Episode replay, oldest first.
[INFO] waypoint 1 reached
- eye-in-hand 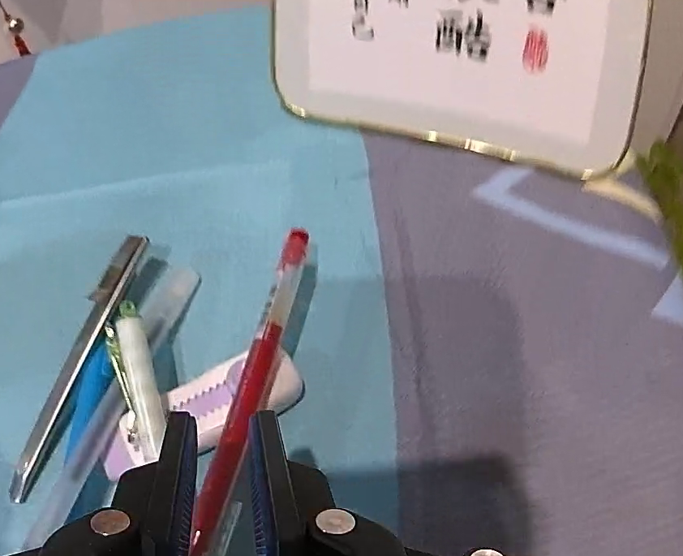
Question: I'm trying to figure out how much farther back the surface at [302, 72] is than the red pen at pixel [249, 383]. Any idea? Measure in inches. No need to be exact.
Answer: 4 in.

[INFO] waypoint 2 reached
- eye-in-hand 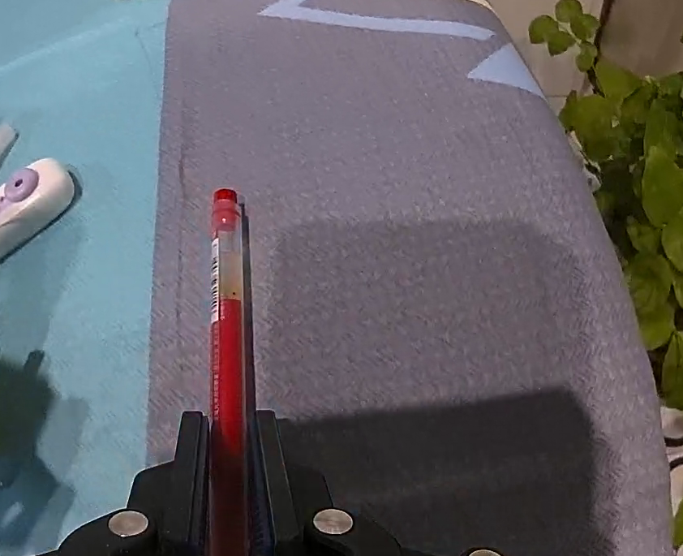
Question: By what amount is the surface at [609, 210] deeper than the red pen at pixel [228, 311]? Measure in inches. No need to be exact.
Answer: 12 in.

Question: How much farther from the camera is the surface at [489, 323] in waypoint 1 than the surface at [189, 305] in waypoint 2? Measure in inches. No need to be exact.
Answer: 2 in.

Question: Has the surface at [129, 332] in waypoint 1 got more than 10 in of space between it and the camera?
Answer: Nope.

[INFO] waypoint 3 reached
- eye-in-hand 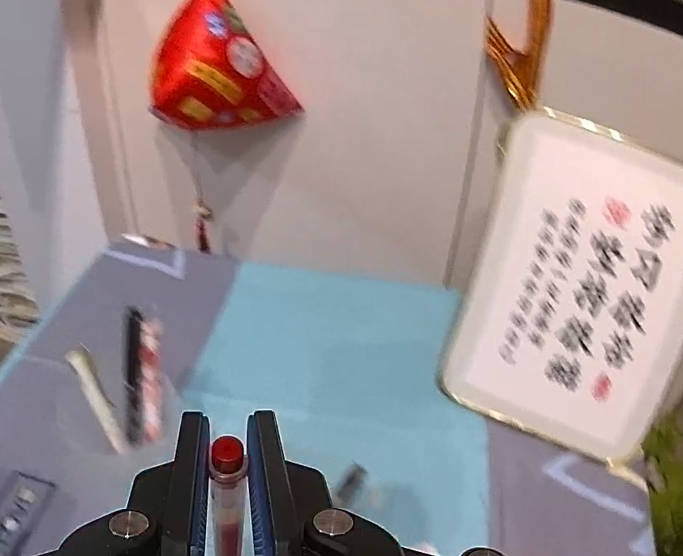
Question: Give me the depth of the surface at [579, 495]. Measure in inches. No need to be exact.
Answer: 13 in.

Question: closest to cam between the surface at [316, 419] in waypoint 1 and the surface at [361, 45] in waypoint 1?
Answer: The surface at [316, 419] in waypoint 1.

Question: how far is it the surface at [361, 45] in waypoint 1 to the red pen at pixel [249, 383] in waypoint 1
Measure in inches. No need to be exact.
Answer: 7 in.

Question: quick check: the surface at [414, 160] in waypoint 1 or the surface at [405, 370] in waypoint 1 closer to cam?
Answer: The surface at [405, 370] in waypoint 1.

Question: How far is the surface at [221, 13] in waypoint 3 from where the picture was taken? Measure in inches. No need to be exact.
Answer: 21 in.

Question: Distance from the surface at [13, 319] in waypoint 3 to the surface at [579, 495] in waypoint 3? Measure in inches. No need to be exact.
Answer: 49 in.

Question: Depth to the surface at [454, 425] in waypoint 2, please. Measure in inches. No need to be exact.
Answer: 5 in.

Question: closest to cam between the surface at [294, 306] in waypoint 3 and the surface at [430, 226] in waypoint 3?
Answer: The surface at [294, 306] in waypoint 3.

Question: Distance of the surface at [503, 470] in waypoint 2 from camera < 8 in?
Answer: Yep.

